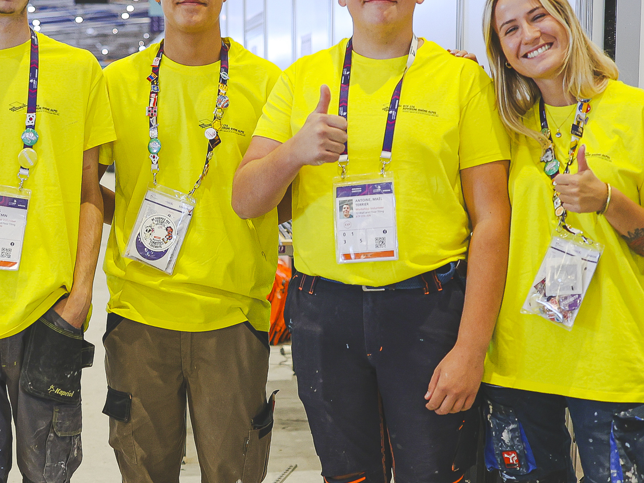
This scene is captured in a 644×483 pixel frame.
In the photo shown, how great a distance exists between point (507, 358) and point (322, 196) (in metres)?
0.53

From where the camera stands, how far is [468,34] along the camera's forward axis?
4033 mm

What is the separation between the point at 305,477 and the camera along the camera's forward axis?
404 centimetres

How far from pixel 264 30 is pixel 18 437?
682 cm

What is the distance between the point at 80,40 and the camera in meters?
28.4

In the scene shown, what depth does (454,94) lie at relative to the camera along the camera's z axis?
2150 mm

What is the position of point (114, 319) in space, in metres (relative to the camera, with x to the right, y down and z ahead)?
(-0.52, 0.19, 2.41)

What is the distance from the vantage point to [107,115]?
2303 mm

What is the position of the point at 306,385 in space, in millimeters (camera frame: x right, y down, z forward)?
(-37, 329, 2233)

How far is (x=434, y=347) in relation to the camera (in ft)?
7.01

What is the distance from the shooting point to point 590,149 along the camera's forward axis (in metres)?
2.11

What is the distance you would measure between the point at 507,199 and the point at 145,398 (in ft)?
3.21

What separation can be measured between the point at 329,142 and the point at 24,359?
0.87 m

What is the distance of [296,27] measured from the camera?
7286 mm

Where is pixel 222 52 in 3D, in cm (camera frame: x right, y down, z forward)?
(-24, -46, 240)

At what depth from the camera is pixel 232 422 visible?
240 centimetres

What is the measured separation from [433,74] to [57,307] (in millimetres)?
991

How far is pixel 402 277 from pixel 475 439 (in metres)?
1.10
